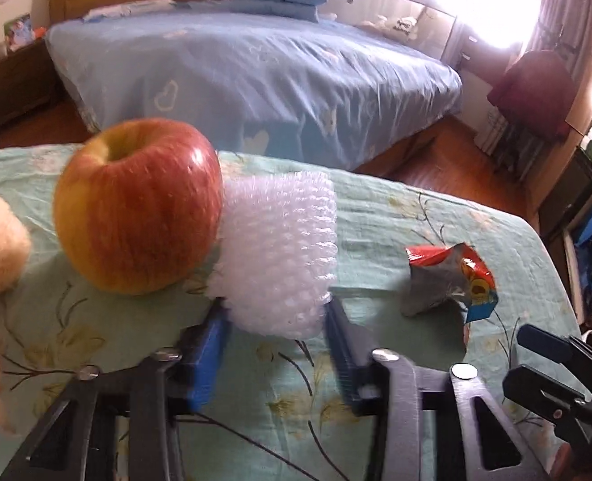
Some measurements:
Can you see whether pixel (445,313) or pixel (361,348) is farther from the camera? Pixel (445,313)
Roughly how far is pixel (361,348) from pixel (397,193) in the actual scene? ~18.5 centimetres
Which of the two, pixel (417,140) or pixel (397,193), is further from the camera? Pixel (417,140)
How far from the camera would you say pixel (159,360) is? ~7.1 centimetres
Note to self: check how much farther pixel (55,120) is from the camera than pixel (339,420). ~77.6 centimetres
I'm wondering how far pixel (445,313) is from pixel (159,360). ~17.3 centimetres
